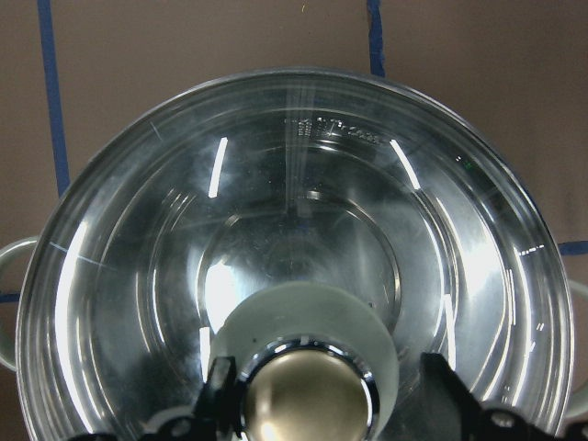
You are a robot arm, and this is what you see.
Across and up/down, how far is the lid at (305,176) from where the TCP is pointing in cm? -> 0.6 centimetres left / 7.3 centimetres up
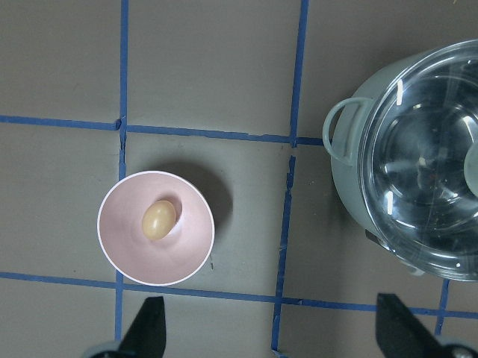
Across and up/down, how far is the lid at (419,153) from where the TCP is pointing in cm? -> 21.3 centimetres right / 6.0 centimetres up
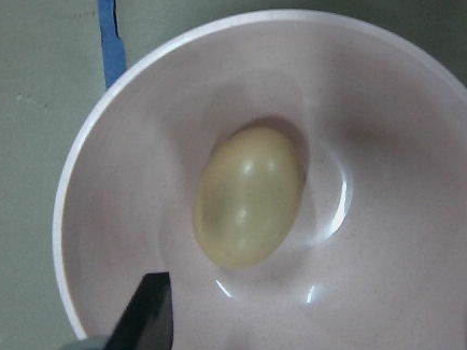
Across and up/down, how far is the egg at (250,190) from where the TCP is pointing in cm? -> 2.5 centimetres left / 2.0 centimetres up
